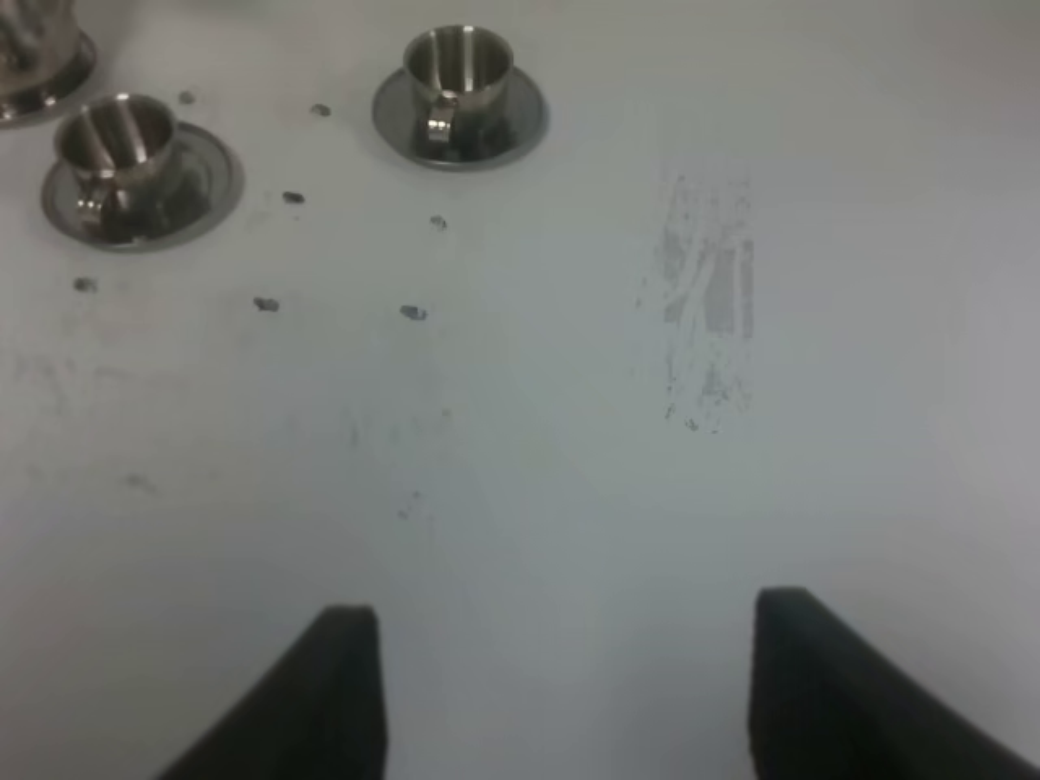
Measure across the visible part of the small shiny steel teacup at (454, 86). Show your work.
Physical size ≈ 5.2 cm
Edge pixels: (413, 86), (507, 86)
Size in the image = 507 - 413 = 94 px
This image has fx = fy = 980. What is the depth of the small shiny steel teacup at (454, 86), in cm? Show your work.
Depth = focal length · physical size / size in the image = 980 · 5.2 / 94 = 54.2 cm
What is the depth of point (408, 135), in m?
0.56
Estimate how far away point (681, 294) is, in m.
0.50
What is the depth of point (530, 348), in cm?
48.0
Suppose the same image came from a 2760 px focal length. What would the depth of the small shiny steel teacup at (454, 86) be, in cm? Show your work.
Depth = focal length · physical size / size in the image = 2760 · 5.2 / 94 = 152.7 cm
